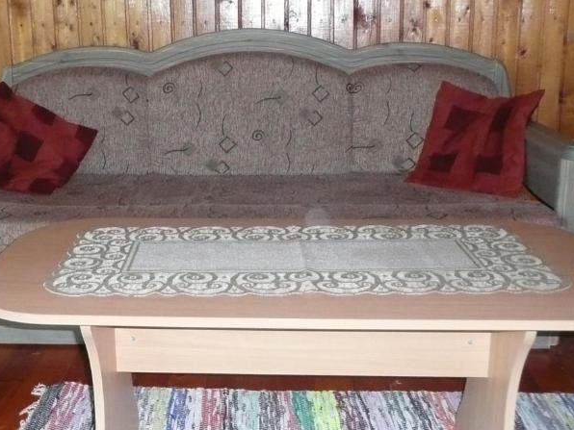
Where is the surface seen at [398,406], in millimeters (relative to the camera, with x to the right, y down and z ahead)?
(297, 518, 2208)

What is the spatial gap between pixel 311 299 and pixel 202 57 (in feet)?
6.19

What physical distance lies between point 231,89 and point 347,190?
27.0 inches

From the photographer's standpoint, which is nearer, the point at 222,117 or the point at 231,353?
the point at 231,353

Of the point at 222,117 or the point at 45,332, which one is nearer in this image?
the point at 45,332

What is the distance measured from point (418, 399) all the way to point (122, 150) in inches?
58.7

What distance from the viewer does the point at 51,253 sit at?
175 cm

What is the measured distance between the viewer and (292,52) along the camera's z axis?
321 centimetres

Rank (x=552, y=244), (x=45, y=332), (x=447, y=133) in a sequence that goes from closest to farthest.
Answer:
1. (x=552, y=244)
2. (x=45, y=332)
3. (x=447, y=133)

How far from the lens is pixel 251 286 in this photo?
1562 mm

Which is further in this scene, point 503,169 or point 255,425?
point 503,169

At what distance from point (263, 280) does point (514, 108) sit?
1.58m

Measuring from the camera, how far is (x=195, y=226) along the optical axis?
199 centimetres

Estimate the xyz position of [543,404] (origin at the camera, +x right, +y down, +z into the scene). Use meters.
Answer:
(0.69, 0.51, 2.24)

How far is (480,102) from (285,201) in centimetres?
87

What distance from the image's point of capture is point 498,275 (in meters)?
1.65

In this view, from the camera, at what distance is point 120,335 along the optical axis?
1.74 metres

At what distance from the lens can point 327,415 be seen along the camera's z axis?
2150mm

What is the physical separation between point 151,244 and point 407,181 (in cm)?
131

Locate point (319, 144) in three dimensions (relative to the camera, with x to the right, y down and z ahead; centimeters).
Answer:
(12, -27, 308)

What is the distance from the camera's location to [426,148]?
2960mm

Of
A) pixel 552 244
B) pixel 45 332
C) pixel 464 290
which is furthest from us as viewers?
pixel 45 332

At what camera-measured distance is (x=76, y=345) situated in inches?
99.4
